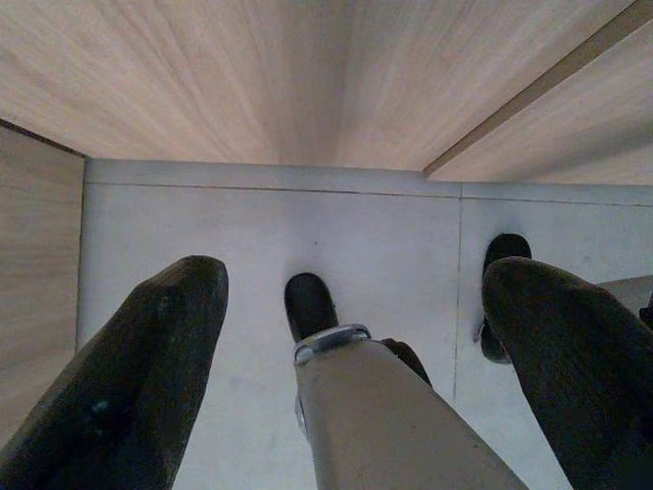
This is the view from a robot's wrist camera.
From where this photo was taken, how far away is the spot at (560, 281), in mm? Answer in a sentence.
The z-distance from the camera to the spot at (560, 281) is 79 millimetres.
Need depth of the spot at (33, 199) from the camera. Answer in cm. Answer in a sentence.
The depth of the spot at (33, 199) is 49.3 centimetres.
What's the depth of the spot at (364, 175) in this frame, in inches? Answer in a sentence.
The spot at (364, 175) appears at a camera distance of 24.9 inches.
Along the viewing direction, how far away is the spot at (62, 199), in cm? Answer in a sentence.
Relative to the camera, the spot at (62, 199) sits at a depth of 54.5 centimetres.
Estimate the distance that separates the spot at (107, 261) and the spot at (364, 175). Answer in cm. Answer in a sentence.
The Euclidean distance from the spot at (107, 261) to the spot at (364, 175) measures 40.6 centimetres.
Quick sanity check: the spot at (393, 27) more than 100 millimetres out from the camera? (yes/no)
Yes.
